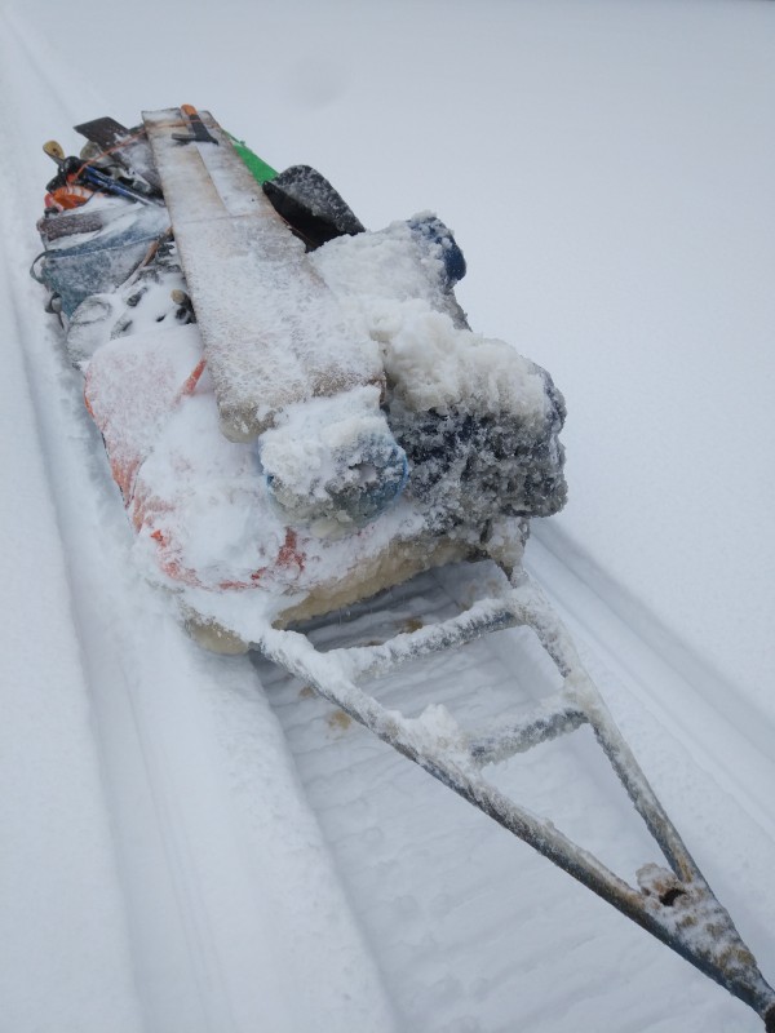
| the ski at [249, 286] z distance from camera | 7 ft |
